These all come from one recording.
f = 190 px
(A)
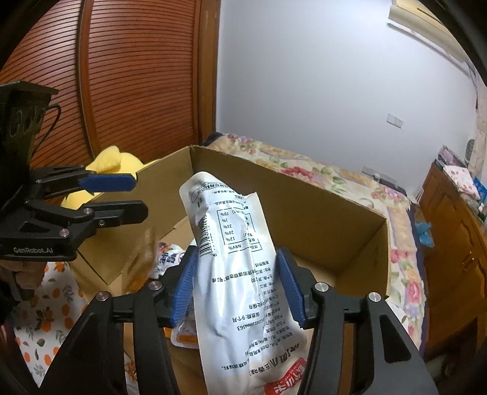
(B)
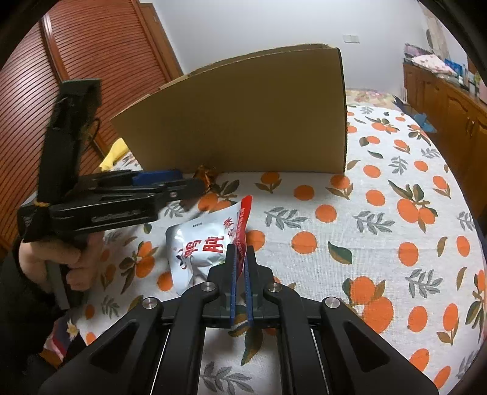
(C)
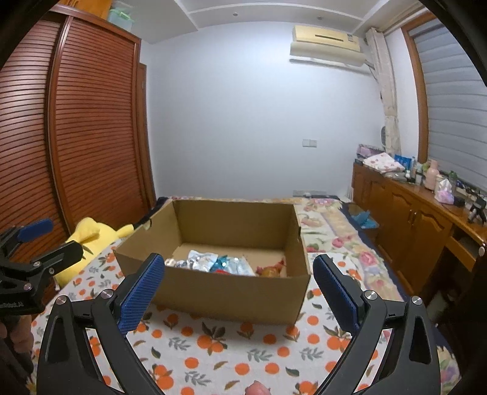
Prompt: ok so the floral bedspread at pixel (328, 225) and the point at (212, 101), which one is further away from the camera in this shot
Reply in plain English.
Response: The more distant is the point at (212, 101).

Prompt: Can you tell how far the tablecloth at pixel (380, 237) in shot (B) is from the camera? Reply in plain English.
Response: Roughly 4.5 inches.

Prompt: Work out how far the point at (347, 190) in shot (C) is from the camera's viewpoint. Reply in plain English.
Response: Depth: 81.8 inches.

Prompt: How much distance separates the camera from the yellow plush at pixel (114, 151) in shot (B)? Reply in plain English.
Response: 24.8 inches.

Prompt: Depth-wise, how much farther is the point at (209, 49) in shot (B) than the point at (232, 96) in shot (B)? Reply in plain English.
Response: That's about 55.3 inches.

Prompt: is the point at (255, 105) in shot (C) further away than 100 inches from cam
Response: no

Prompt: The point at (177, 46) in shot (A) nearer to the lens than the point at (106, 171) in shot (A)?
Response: no

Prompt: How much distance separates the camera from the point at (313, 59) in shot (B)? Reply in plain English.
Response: The depth is 3.9 inches.

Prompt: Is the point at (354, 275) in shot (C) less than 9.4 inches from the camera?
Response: no

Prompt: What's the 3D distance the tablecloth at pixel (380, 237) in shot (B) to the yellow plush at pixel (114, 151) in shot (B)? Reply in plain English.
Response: The distance is about 33.0 inches.

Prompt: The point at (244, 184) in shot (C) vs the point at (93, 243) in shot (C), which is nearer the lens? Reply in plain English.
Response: The point at (93, 243) in shot (C) is in front.

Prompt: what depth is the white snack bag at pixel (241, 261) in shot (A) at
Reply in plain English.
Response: 4.4 inches.

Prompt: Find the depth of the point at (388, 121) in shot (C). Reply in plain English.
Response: Depth: 52.9 inches.

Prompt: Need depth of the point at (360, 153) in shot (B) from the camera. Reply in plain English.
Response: It's roughly 7.2 inches from the lens.

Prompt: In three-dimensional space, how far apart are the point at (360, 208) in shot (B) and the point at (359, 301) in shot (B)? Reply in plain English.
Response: The distance is about 3.1 inches.

